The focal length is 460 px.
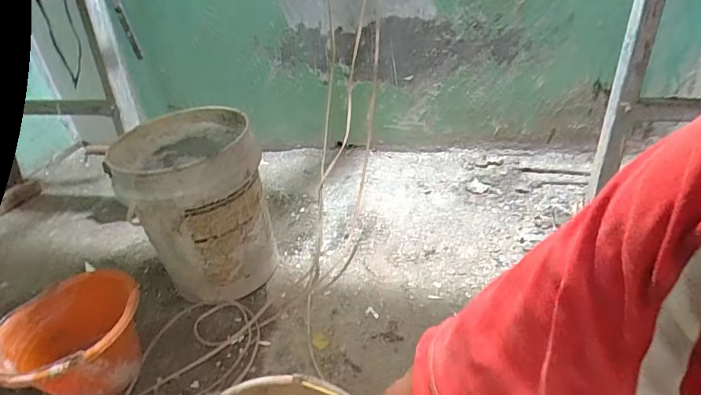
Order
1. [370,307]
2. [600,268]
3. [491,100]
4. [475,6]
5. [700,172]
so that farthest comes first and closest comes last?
1. [491,100]
2. [475,6]
3. [370,307]
4. [600,268]
5. [700,172]

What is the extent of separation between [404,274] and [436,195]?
1.110 feet

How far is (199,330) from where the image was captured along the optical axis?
39.19 inches

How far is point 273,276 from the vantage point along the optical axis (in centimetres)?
111.7

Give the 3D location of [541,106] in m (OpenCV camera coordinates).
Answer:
(0.547, -0.260, 1.315)

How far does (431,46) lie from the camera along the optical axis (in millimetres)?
1320

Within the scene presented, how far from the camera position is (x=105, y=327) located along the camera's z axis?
0.932m

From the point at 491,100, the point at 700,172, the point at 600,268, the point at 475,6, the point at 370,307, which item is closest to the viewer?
the point at 700,172

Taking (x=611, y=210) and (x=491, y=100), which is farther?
(x=491, y=100)

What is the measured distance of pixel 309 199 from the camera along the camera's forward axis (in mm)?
1384

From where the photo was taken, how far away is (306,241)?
1.224 meters

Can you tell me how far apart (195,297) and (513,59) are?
1.039 metres

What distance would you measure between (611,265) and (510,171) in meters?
1.245

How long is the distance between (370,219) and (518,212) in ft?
1.307

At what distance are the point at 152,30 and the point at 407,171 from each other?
37.43 inches

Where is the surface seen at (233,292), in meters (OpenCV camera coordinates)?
(-0.266, 0.216, 1.046)

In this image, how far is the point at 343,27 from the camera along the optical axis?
1386 millimetres

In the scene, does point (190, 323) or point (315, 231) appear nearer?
point (190, 323)

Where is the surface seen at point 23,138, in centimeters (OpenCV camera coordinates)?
(-119.2, -21.3, 166.9)

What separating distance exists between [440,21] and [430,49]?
0.095 meters

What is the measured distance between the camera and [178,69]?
1591 millimetres

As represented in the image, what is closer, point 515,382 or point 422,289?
point 515,382

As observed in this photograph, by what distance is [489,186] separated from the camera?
1320 millimetres
